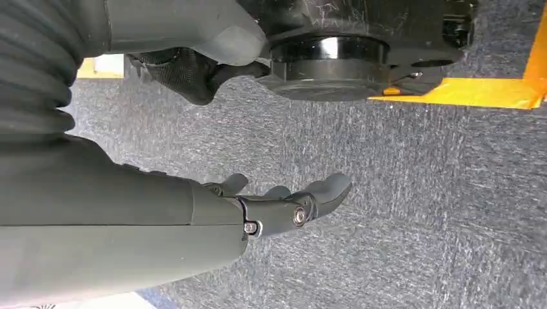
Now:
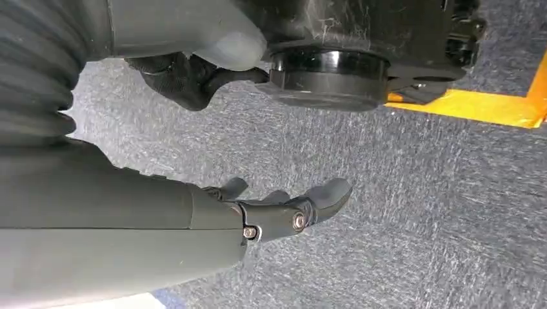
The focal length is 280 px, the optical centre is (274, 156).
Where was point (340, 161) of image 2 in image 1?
[342, 159]
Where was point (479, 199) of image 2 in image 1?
[486, 184]
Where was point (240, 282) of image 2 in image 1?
[253, 292]
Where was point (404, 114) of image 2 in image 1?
[403, 107]
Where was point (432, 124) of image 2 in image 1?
[431, 114]
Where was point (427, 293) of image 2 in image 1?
[444, 285]
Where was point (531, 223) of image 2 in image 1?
[542, 204]
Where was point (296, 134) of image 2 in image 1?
[296, 137]
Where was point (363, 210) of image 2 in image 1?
[370, 207]
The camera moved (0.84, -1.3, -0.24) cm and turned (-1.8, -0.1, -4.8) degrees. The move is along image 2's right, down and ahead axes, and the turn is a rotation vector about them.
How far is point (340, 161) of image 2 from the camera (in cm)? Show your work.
Match in image 1: (342, 159)
Lens distortion: small
Without the rotation = (342, 159) rotated by (1.8, 0.1, 4.8) degrees = (342, 156)
Shift in y = 156 − 161 = -5 px, too small to triangulate
Depth by eye ≈ 79.8 cm
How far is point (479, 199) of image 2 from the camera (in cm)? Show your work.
Match in image 1: (486, 184)
Lens distortion: small
Without the rotation = (486, 184) rotated by (1.8, 0.1, 4.8) degrees = (483, 193)
Shift in y = 193 − 199 = -6 px, too small to triangulate
Depth by eye ≈ 62.6 cm
